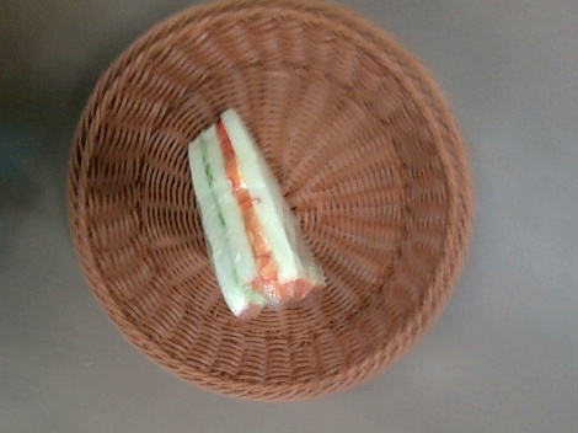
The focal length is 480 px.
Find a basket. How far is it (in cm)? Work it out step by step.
Pixel: (347, 115)
Endpoints: (69, 198), (471, 198)
Size in the image = 471 − 69 = 402 px
Actual size ≈ 29.1 cm
Depth = focal length × actual size ÷ size in the image = 480 × 29.1 ÷ 402 = 34.7 cm
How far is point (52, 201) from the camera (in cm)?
40.9
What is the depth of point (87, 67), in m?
0.373
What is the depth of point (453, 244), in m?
0.341
